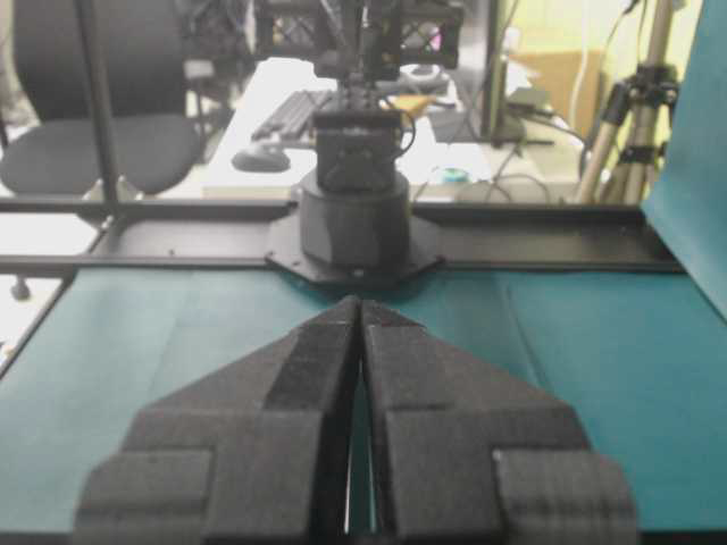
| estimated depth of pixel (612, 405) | 59.5 cm |
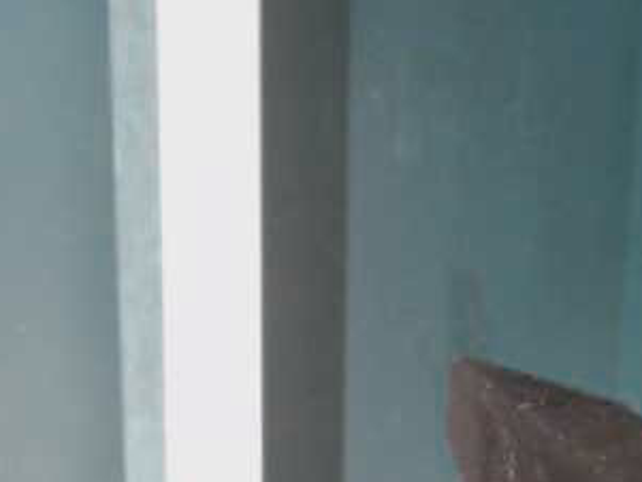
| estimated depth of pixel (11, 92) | 24.8 cm |
